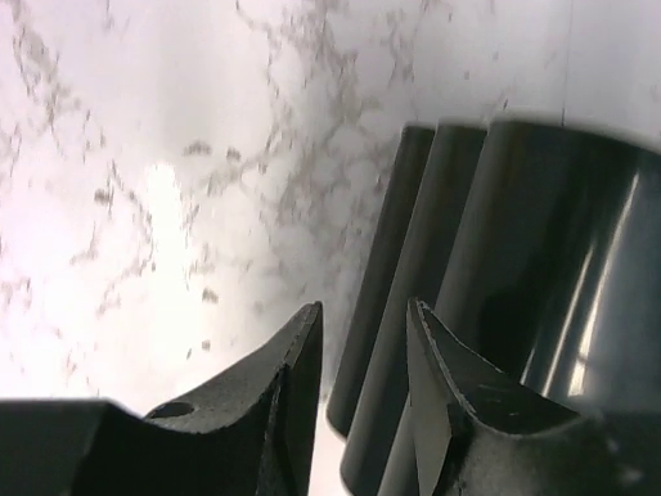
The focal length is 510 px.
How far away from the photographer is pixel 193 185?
0.311 metres

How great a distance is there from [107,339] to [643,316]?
0.296 metres

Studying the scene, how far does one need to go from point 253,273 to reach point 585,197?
0.727 feet

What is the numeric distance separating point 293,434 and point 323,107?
250mm

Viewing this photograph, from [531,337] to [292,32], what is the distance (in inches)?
9.03

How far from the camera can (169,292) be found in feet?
1.059

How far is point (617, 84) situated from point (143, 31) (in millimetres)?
307

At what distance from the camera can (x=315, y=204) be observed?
1.060ft

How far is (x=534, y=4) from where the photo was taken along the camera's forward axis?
31.5 centimetres

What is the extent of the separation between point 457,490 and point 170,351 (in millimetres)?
289

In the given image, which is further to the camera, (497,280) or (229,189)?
(229,189)

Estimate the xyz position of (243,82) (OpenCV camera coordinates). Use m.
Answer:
(-0.051, -0.098, 0.303)

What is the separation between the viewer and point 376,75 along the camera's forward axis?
0.311 meters

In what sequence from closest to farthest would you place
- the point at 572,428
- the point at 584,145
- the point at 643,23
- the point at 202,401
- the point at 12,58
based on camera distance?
1. the point at 572,428
2. the point at 202,401
3. the point at 584,145
4. the point at 12,58
5. the point at 643,23

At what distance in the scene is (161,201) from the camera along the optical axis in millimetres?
311

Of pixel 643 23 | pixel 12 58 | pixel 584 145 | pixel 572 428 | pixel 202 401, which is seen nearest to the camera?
pixel 572 428

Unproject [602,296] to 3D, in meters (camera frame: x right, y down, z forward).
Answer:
(0.084, 0.015, 0.150)

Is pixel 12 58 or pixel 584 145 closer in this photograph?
pixel 584 145

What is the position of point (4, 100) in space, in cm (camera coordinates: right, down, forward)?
(-17.9, -8.1, 28.9)

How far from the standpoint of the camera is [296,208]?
0.322m

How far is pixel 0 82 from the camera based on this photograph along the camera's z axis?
28.7 centimetres

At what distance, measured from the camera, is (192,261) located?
1.051 feet

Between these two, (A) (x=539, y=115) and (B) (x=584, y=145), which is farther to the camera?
(A) (x=539, y=115)
